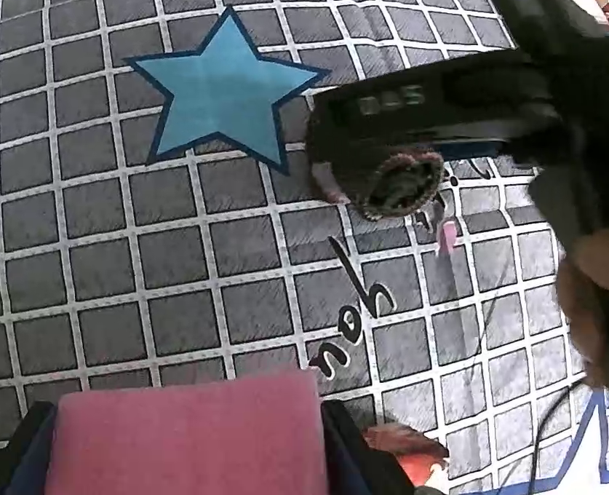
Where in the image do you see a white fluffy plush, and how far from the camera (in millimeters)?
Not in view.
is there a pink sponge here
Yes.
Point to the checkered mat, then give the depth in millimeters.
<23, 177>, 240 mm
